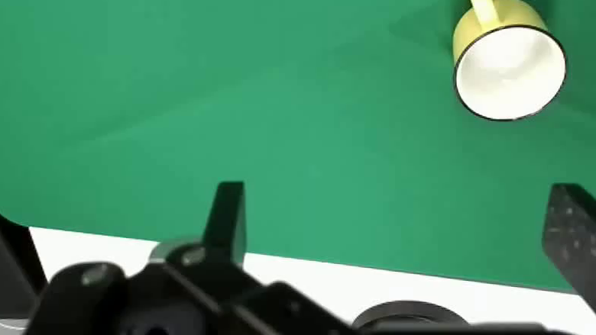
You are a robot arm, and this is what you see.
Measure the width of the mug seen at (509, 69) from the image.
0.105 meters
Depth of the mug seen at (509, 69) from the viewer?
0.555 meters
